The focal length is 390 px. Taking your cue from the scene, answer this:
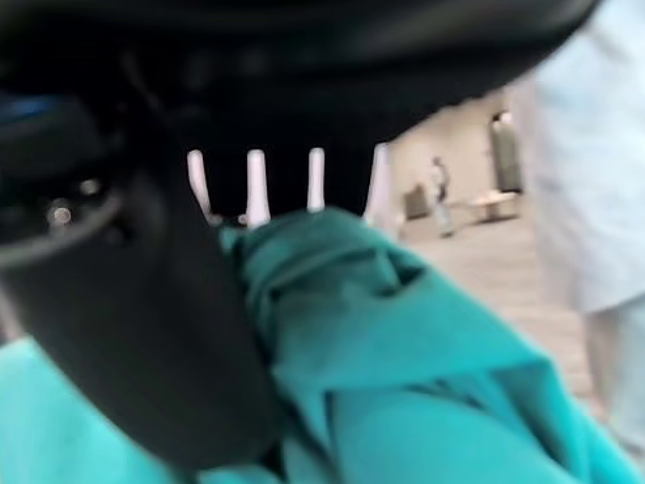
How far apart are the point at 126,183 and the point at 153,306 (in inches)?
0.90

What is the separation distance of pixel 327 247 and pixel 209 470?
0.057m

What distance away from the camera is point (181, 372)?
72 mm

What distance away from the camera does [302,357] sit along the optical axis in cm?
8.9

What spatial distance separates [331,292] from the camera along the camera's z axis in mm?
97

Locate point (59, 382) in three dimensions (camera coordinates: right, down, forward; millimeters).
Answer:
(-67, 36, 95)

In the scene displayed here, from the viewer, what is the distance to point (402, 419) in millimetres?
82

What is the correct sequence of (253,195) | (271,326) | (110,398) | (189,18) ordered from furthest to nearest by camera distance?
(253,195) → (271,326) → (110,398) → (189,18)

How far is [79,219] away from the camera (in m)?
0.061

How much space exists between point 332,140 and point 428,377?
5.1cm

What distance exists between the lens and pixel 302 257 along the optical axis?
0.101 m

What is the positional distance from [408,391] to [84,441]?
0.076 metres

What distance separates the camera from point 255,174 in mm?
130

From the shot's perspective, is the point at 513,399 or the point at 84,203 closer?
the point at 84,203

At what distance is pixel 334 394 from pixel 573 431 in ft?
0.155

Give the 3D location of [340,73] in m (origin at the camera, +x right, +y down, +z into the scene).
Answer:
(0.002, -0.022, 0.052)

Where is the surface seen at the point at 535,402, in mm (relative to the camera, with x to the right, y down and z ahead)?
(43, 32, 85)

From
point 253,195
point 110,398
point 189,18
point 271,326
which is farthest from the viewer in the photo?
point 253,195

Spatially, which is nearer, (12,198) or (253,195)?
(12,198)

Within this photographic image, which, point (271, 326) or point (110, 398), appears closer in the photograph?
point (110, 398)

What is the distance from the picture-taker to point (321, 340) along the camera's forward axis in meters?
0.090

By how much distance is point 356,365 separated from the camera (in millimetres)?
87
